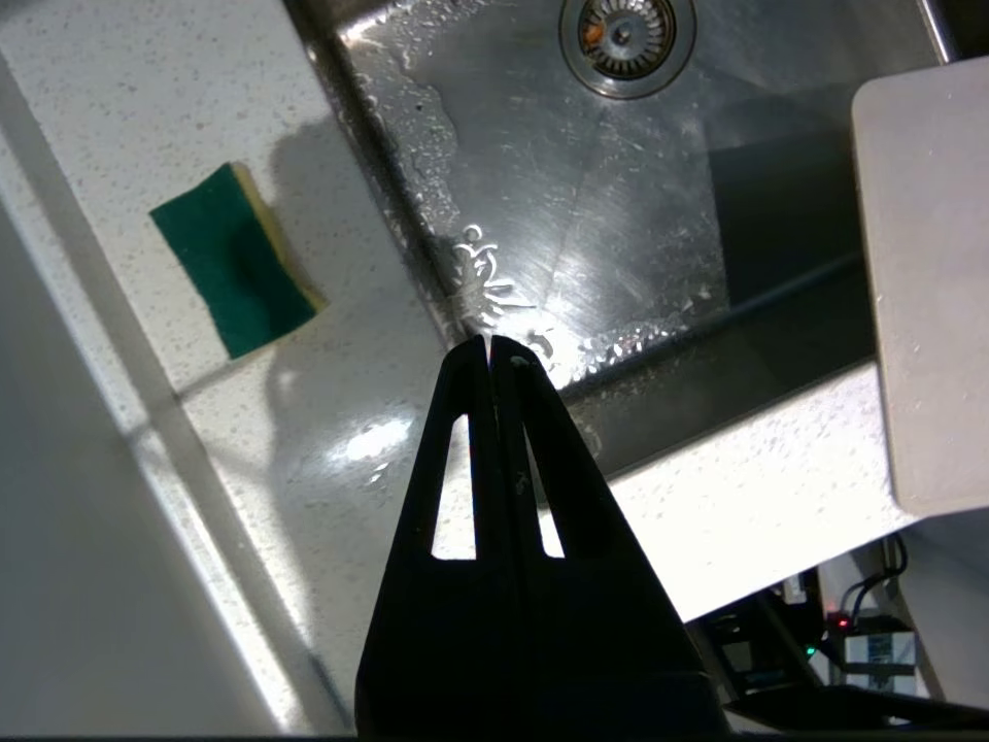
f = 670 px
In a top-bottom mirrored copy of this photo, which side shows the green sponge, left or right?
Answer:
Left
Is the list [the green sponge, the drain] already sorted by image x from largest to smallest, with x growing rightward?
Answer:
No
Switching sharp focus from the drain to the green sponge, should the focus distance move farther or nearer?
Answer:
Nearer
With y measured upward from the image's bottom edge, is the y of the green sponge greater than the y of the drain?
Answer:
No
